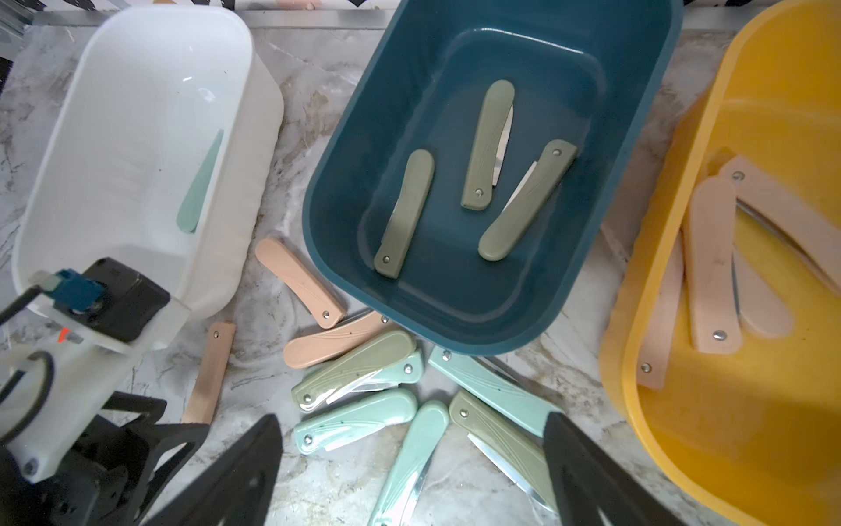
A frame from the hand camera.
I need the offset from my fingertips to the white tub at (173, 79) along my own left/right, up/down and forward/back axes.
(A) 10.0 in left; 4.3 in down; 11.4 in forward (B) 10.0 in right; 4.3 in up; 11.4 in forward (C) 10.0 in left; 4.3 in up; 11.4 in forward (D) 10.0 in right; 4.3 in down; 11.4 in forward
Answer: C
I need the offset from my fingertips to the mint knife at (407, 475) along my own left/right, up/down and forward/back axes.
(A) 0.2 in left; 5.0 in down; 2.3 in forward (B) 0.2 in left; 5.0 in up; 2.3 in forward
Answer: A
Question for the scene: gripper goes 0.92 in ahead in its facing direction — is the yellow tub at (740, 424) still beyond it?
(A) No (B) Yes
Answer: B
Is the green knife at (337, 428) on the gripper's right or left side?
(A) left (B) right
Answer: A
